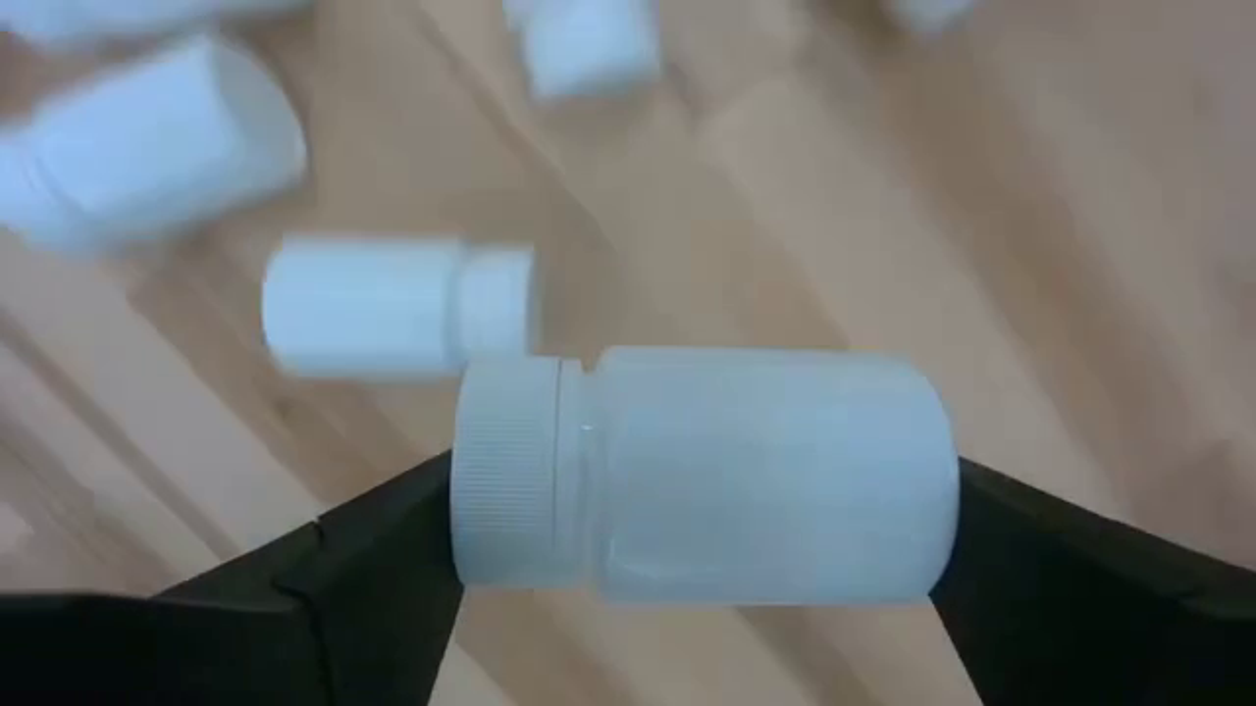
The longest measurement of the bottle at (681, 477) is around 2.7 inches.
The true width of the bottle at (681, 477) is 1.5 inches.
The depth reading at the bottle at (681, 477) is 3.4 inches.
